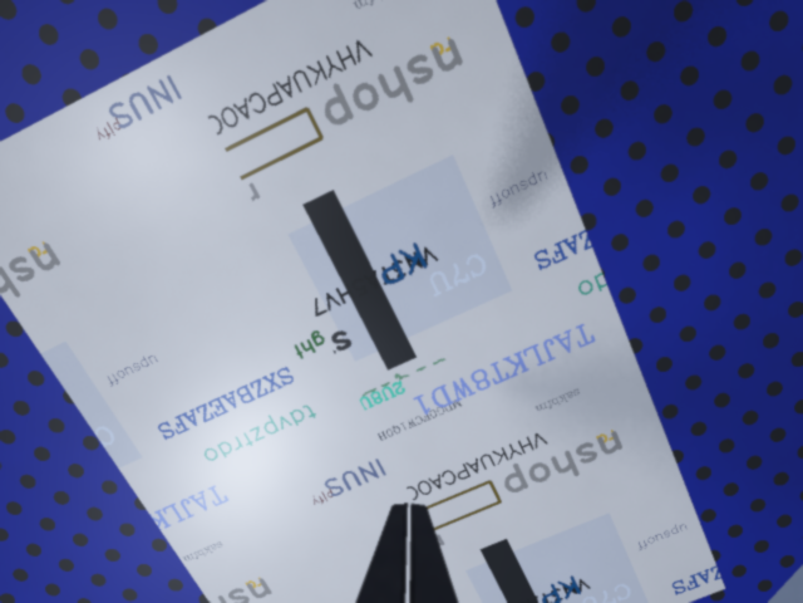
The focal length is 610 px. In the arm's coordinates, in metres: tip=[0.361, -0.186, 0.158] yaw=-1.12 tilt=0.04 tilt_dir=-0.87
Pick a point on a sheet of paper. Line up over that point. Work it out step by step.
Sheet of paper: at (346, 313)
Spot straight below the gripper: (403, 373)
Gap right in the image ≈ -0.022 m
Gap up in the image ≈ 0.024 m
Image right, in the arm's axes = (cos(yaw), sin(yaw)) = (cos(-1.12), sin(-1.12)) = (0.436, -0.900)
Image up, in the arm's axes = (-sin(yaw), cos(yaw)) = (0.900, 0.436)
Move = gap right × image right + gap up × image up = -0.022 × (0.436, -0.900) + 0.024 × (0.900, 0.436) = (0.012, 0.030) m
Target = tip + move = (0.361, -0.186) + (0.012, 0.030) = (0.373, -0.156) m
Distance to move = √(0.012² + 0.030²) = 0.032 m
Lined up already (within 0.02 m)? 0.032 ≥ 0.02, so no
